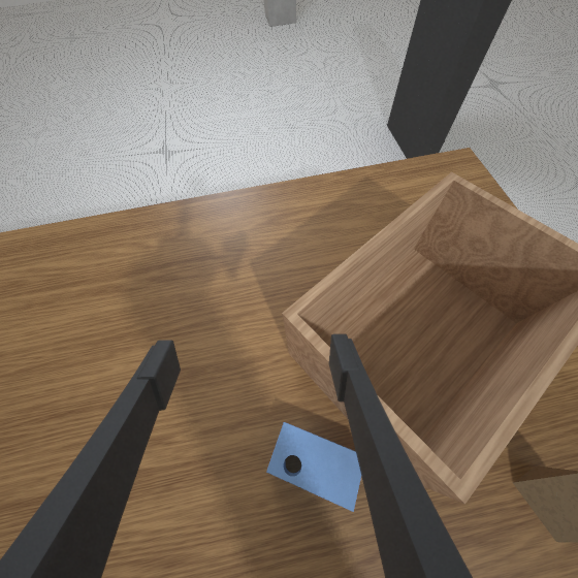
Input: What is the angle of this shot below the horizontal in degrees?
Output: 62
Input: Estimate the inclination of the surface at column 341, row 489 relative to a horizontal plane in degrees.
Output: 0
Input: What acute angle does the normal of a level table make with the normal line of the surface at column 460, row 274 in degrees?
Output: 90
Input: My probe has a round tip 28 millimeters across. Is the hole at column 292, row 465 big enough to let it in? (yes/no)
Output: no
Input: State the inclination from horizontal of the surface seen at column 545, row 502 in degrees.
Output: 61
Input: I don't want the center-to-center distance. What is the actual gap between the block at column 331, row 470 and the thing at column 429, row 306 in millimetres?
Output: 14
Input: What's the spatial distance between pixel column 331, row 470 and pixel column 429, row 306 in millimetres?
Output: 222
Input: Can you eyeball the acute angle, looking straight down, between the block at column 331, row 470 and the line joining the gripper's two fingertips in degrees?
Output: 23
